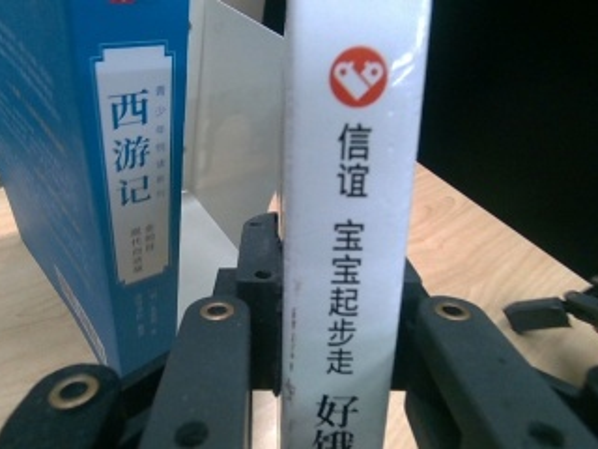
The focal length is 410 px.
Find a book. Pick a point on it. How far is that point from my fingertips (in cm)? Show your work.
Where the fingertips would meet: at (302, 251), depth ~ 11.4 cm
Book: at (355, 42), depth ~ 5.9 cm
Ahead = object depth - fingertip depth = 5.9 - 11.4 = -5.5 cm
Right of the fingertips ~ 0.3 cm
Down from the fingertips ~ -3.4 cm
Distance = sqrt(ahead**2 + right**2 + down**2) = sqrt((-5.5)**2 + 0.3**2 + (-3.4)**2) = 6.5 cm
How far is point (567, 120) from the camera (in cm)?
72.5
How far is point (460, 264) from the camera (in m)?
0.375
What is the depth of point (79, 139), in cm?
10.7
